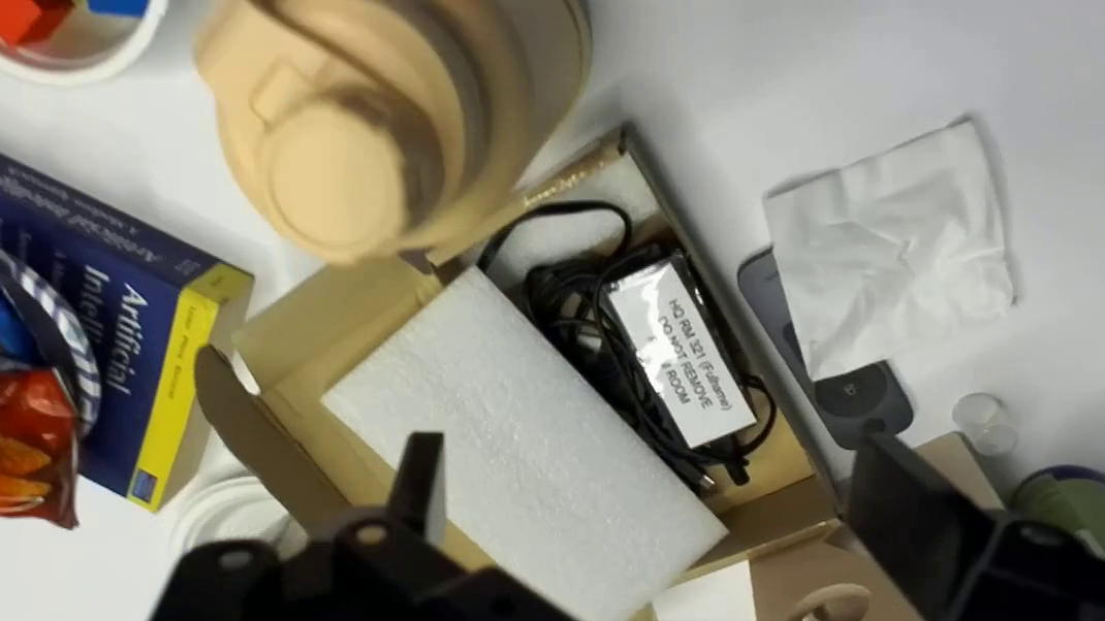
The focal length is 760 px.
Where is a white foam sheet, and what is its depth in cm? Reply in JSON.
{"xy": [523, 455], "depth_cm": 43.9}
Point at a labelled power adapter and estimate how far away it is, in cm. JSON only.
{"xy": [686, 355], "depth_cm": 40.2}
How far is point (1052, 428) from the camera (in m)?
0.439
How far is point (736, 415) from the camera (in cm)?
41.4
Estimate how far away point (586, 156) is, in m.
0.388
